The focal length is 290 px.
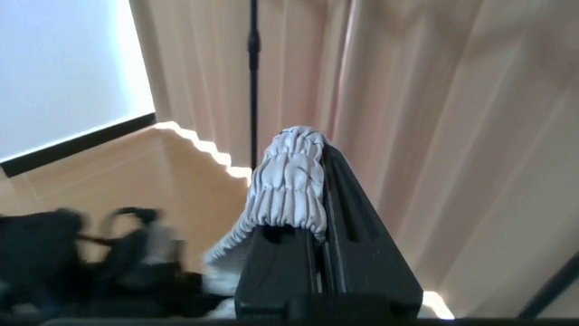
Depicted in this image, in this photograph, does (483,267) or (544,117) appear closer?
(544,117)

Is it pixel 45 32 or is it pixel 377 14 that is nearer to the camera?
pixel 377 14

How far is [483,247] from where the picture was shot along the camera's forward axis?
0.798 m

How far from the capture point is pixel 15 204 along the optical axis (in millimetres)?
1276

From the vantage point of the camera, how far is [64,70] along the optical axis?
153.5 centimetres

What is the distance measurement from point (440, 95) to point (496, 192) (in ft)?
0.893

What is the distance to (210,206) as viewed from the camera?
1.243 meters

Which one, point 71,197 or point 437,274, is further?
point 71,197

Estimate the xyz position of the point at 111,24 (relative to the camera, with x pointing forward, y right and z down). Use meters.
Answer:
(1.528, -0.918, -0.722)

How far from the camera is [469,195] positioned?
0.746 metres

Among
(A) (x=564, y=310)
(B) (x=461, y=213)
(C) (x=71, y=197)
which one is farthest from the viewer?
(C) (x=71, y=197)

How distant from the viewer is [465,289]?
90.9 centimetres

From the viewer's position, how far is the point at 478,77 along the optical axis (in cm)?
62.7

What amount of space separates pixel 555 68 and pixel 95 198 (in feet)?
5.138

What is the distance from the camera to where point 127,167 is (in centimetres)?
143.9

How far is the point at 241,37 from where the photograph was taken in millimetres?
912

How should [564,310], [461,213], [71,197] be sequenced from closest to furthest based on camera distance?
[564,310] < [461,213] < [71,197]

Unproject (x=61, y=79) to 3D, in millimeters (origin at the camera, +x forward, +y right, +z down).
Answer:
(1550, -1196, -445)

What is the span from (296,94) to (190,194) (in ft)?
2.277

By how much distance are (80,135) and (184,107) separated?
2.859 feet

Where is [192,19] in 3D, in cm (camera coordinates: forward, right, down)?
(100.2, -32.5, -49.0)

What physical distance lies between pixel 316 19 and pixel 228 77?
39.9 centimetres

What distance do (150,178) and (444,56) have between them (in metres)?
1.265
